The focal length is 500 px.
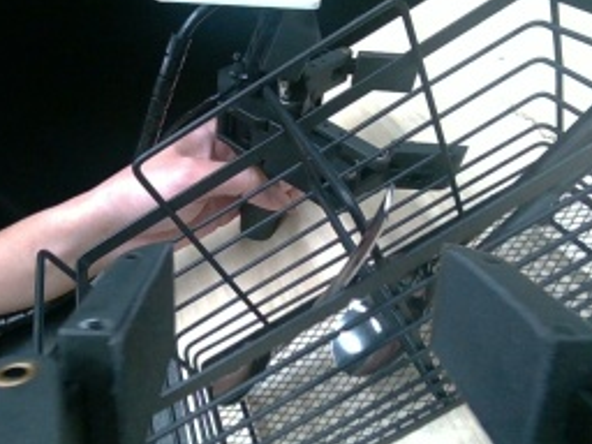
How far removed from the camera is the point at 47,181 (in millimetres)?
1182

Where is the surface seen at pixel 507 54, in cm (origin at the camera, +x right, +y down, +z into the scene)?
(14.4, -11.5, 36.1)

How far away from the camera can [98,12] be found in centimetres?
94.4

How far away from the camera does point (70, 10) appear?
92.8 centimetres

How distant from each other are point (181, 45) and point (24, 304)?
0.189 metres

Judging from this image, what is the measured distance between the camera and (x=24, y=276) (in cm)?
29.2

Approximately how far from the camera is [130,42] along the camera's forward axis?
99.9 centimetres

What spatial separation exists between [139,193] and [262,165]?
2.77 inches

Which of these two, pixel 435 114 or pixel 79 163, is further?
pixel 79 163

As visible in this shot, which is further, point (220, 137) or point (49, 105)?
point (49, 105)

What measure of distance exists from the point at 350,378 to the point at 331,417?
2.2cm

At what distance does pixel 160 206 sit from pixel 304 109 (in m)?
0.105

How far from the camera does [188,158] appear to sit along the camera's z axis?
27.2cm

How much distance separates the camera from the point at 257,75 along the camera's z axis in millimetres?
252

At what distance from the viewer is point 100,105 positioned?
42.51 inches

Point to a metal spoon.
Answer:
(361, 324)

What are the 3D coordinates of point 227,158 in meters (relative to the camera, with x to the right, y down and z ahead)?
(-0.039, -0.036, 0.285)
